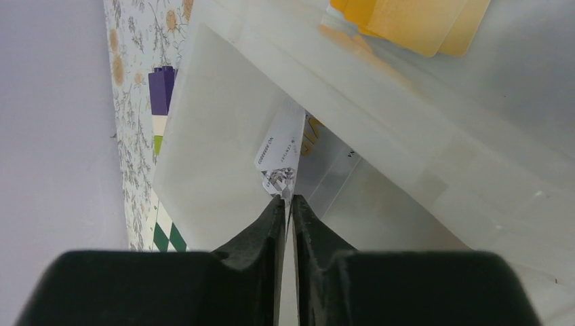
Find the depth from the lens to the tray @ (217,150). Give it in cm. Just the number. 19.2
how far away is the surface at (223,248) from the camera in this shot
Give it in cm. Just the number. 8.5
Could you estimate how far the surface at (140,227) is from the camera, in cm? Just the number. 42.9
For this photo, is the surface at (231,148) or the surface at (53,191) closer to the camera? surface at (231,148)
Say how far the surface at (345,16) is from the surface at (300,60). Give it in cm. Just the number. 7.8
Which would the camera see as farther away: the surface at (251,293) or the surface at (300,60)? surface at (300,60)
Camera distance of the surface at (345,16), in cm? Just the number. 15.2
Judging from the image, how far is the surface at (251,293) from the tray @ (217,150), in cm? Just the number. 14.7
